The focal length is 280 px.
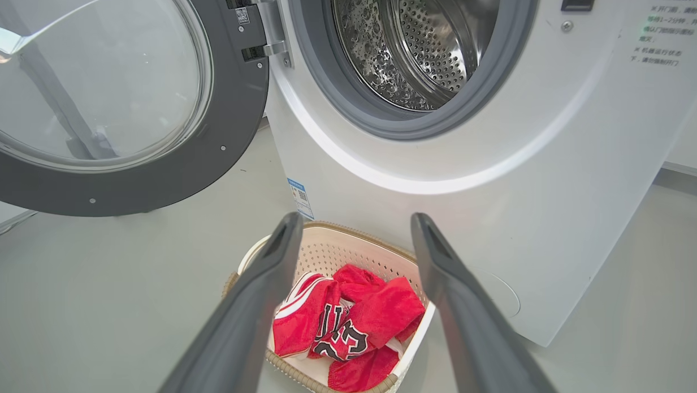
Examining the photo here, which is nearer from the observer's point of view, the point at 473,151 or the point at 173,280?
the point at 473,151

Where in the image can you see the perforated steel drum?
[431,55]

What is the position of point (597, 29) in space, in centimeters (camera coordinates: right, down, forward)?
(20.5, -13.7, 23.0)

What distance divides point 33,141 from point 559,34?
588 mm

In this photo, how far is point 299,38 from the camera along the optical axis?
16.89 inches

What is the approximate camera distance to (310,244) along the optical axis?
1.792ft

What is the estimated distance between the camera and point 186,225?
88.6 centimetres

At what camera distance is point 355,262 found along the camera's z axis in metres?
0.53

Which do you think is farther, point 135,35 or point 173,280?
point 173,280

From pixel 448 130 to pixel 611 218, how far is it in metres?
0.20

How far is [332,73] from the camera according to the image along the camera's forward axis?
435 mm

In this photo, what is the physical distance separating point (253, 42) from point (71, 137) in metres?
0.28

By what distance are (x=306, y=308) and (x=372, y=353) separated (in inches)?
4.94

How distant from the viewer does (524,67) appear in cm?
28.3

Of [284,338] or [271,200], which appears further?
[271,200]

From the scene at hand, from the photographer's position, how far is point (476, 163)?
360 millimetres

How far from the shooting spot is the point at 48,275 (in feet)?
2.42

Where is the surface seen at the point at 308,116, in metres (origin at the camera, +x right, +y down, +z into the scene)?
(-0.074, -0.145, 0.516)
